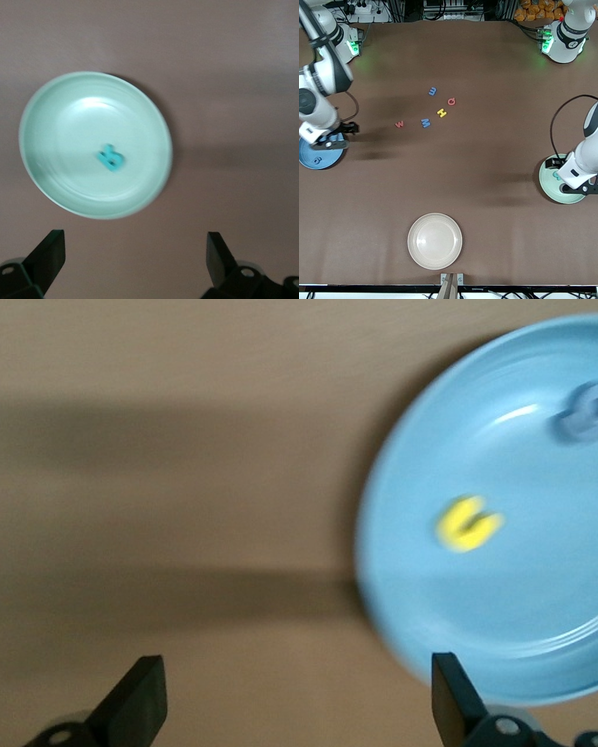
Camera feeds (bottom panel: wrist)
grip width for the small yellow letter seen at x=467, y=525 ... 1.1 inches
the small yellow letter seen at x=467, y=525 depth (from camera) ... 9.0 inches
